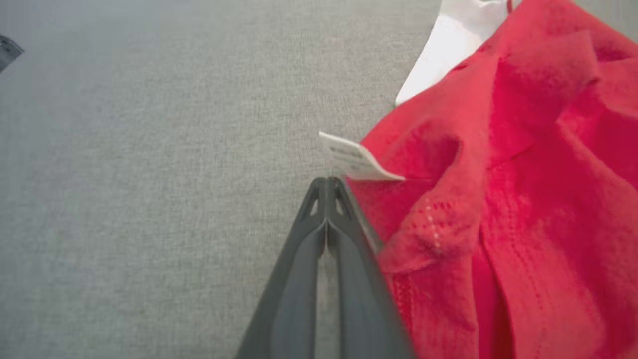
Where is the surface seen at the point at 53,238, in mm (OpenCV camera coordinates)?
(-142, 35, 123)

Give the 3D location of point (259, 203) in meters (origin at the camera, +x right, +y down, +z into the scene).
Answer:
(-0.030, 0.016, 0.127)

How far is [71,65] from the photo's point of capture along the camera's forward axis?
201 mm

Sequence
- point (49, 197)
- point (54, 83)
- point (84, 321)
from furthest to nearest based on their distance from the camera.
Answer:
point (54, 83), point (49, 197), point (84, 321)

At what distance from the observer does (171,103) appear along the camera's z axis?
0.16 m

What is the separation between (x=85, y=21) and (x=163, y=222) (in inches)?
10.98

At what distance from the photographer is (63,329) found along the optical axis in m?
0.10

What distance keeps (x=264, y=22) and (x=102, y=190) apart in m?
0.18

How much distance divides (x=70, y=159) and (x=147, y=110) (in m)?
0.06

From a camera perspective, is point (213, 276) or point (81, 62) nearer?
point (213, 276)

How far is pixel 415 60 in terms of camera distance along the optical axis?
17.6 cm

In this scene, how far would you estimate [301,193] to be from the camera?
128 mm

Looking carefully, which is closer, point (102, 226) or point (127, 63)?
point (102, 226)

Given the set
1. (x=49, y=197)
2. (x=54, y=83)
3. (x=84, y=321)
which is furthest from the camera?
(x=54, y=83)

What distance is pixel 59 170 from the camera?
144 millimetres

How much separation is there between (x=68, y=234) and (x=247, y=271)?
102 millimetres

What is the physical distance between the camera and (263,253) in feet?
0.38

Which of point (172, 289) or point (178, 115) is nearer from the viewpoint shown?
point (172, 289)

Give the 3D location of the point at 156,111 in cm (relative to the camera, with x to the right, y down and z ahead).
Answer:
(-10.9, -4.2, 16.2)

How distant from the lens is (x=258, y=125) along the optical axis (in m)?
0.15

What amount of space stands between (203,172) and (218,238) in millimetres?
40

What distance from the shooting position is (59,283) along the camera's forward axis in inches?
4.43

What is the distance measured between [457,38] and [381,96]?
0.292ft
